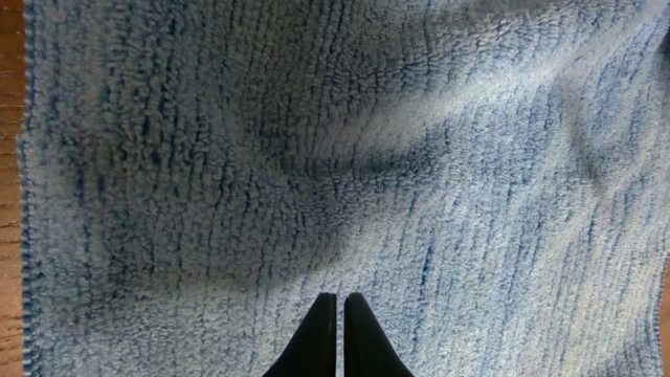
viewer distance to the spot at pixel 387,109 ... 111 millimeters
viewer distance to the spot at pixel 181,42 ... 87 millimeters
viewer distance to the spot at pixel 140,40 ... 83 millimeters
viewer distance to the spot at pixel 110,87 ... 82 millimeters
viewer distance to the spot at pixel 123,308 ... 94 millimeters
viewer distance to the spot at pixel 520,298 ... 162 millimeters
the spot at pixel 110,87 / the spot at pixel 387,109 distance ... 78 millimeters
